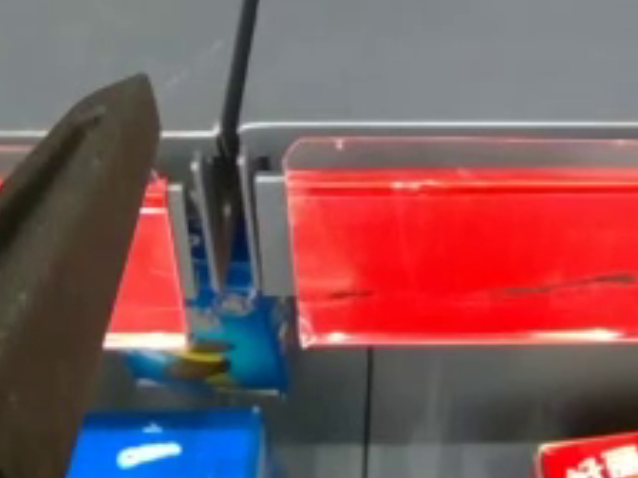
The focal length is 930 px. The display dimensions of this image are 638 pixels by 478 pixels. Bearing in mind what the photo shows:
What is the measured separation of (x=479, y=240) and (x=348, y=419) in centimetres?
43.9

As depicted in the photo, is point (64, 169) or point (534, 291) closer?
point (64, 169)

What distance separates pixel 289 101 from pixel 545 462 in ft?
1.072

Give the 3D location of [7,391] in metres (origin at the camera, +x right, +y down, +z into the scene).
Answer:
(-0.025, 0.012, 0.084)

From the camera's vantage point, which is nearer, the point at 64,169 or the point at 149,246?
the point at 64,169

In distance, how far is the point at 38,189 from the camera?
0.101 metres

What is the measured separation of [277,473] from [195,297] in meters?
0.349

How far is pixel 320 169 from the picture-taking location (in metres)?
0.188

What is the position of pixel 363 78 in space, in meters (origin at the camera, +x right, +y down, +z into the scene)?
(0.010, -0.034, 0.197)

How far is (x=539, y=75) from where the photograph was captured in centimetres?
19.2

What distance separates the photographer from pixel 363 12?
21.0 centimetres

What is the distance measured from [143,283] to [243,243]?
22mm

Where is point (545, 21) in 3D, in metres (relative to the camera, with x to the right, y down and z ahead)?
(0.051, -0.049, 0.202)

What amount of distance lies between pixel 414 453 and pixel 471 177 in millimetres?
440

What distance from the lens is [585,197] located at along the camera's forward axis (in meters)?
0.183

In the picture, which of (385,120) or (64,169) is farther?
(385,120)

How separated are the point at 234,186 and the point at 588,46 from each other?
0.082 metres

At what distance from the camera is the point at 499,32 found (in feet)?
0.659

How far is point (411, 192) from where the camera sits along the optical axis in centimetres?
18.7

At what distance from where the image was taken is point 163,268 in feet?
0.656

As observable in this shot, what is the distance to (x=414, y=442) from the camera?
23.72 inches
